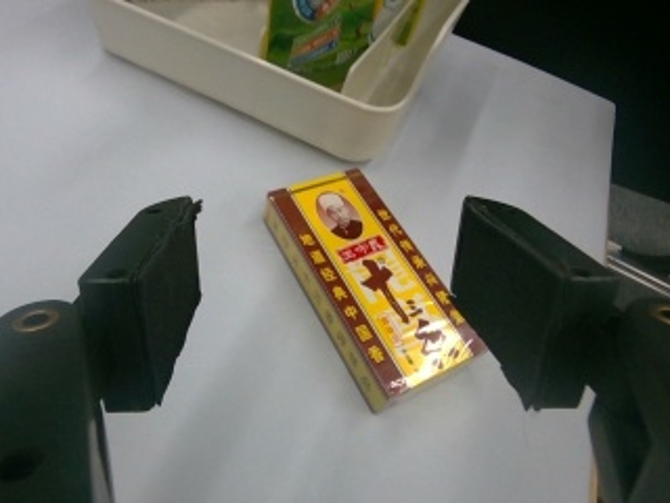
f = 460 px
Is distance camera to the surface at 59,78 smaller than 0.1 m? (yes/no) no
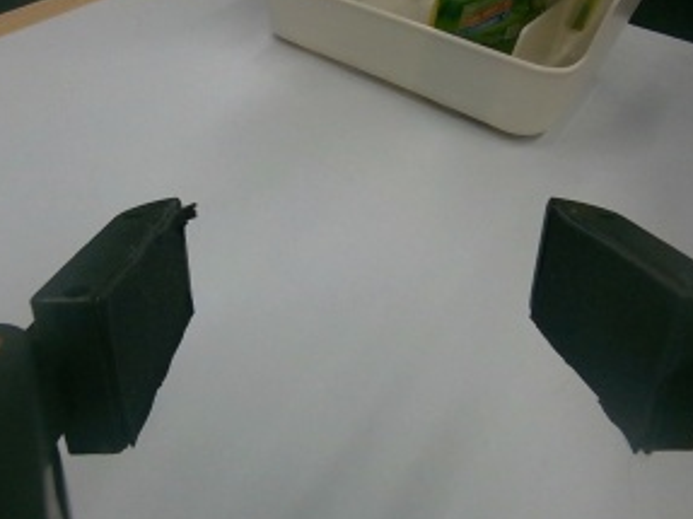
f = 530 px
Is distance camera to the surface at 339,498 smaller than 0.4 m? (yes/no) yes
